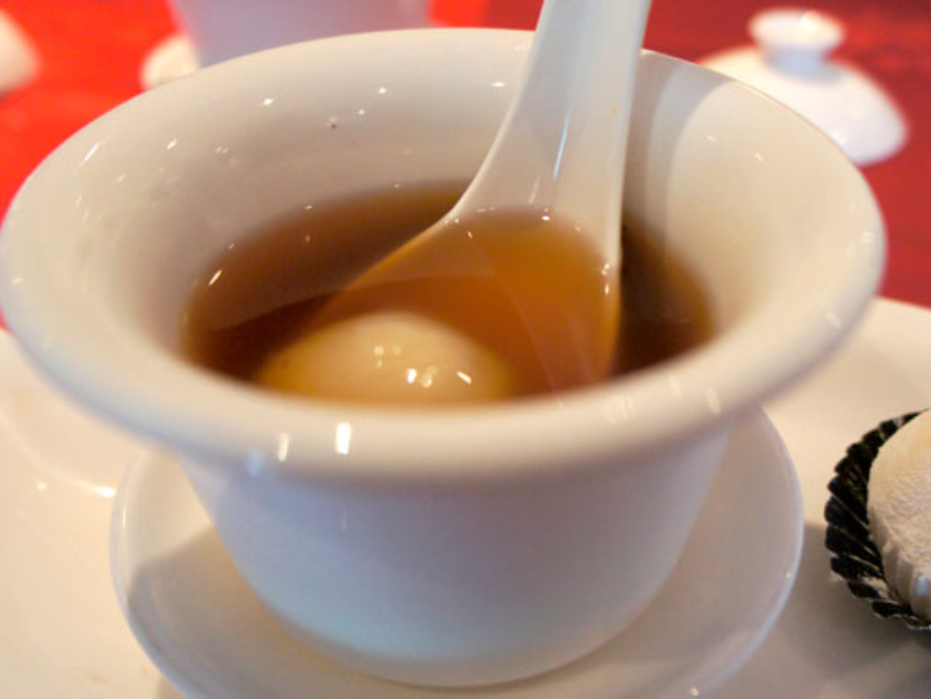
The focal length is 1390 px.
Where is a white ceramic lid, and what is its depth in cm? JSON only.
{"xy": [816, 82], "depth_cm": 47.4}
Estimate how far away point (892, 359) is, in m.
0.307
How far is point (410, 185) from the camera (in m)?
0.274
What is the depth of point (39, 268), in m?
0.193
